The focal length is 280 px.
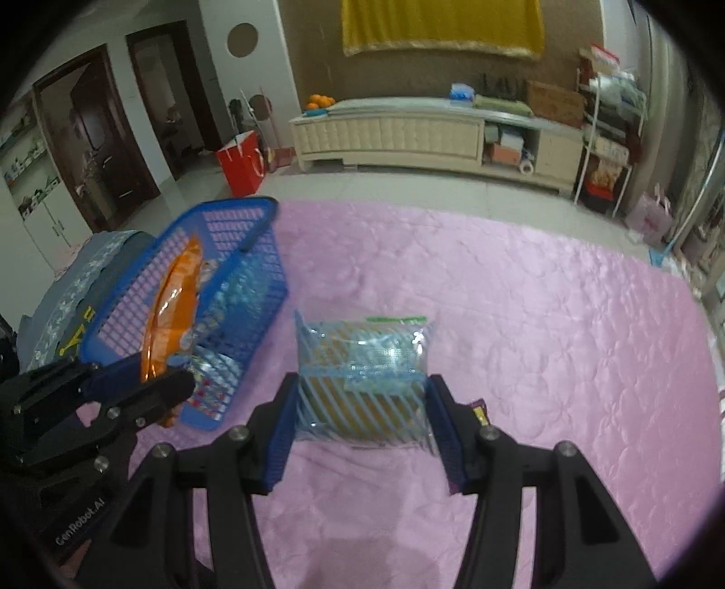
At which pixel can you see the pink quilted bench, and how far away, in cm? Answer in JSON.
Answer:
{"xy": [544, 317], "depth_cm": 28.4}

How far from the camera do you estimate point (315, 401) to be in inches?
4.30

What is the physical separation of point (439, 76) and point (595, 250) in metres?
1.545

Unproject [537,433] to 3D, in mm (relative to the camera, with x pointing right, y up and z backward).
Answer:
(166, -120, -207)

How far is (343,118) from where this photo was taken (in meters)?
1.286

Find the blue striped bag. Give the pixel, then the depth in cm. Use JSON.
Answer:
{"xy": [363, 363], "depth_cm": 11.1}

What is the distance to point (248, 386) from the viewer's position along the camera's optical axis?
277 millimetres

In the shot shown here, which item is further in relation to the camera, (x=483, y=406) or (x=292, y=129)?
(x=292, y=129)

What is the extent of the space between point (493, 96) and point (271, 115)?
1.542m

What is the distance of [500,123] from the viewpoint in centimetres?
109.6

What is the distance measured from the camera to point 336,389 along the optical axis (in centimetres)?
10.7

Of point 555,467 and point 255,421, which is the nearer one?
point 555,467

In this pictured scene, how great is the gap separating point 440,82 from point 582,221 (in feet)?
3.754

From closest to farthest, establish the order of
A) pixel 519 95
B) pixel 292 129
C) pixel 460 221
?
1. pixel 460 221
2. pixel 519 95
3. pixel 292 129

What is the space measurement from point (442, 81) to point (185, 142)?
3.707m

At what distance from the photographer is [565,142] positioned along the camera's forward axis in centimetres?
95.6

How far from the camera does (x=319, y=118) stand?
1.317 m

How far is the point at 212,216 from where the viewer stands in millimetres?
318

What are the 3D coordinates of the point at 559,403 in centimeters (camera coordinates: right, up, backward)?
(20.0, -9.7, -21.9)
